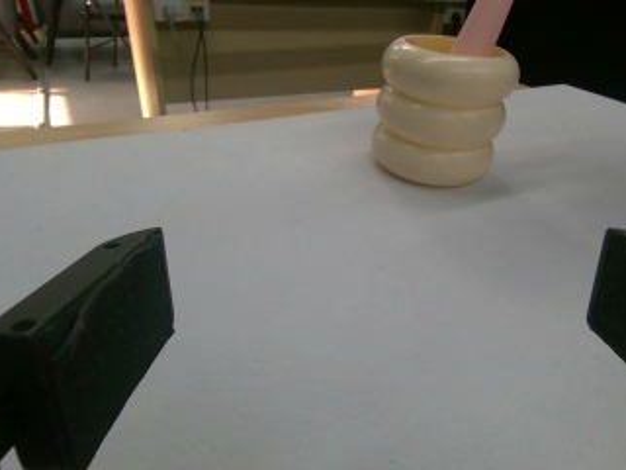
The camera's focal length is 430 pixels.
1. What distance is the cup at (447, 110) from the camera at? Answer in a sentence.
The picture puts the cup at (447, 110) at a depth of 12 inches.
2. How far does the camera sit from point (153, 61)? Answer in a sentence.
The z-distance from the camera to point (153, 61) is 57 inches.
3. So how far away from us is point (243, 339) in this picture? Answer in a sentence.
Along the camera's viewing axis, point (243, 339) is 8 inches out.
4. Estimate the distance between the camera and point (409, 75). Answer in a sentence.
In camera coordinates, point (409, 75) has a depth of 12 inches.
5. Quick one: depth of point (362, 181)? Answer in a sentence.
The estimated depth of point (362, 181) from the camera is 13 inches.
